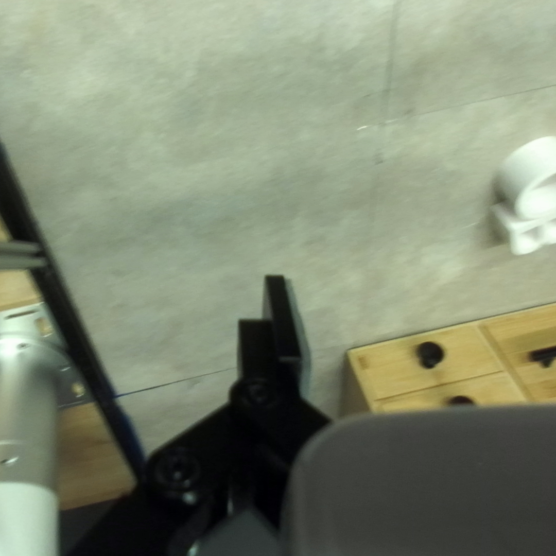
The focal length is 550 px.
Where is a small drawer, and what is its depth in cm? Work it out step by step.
Pixel: (389, 371)
Endpoints: (354, 377), (489, 345)
Size in pixels = √((489 − 354)² + (377 − 345)²) = 139 px
True size ≈ 16.8 cm
Distance = focal length × true size / size in pixels = 550 × 16.8 / 139 = 66.5 cm
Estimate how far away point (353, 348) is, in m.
0.696
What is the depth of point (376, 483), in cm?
7.1
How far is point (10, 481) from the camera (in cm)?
46.6
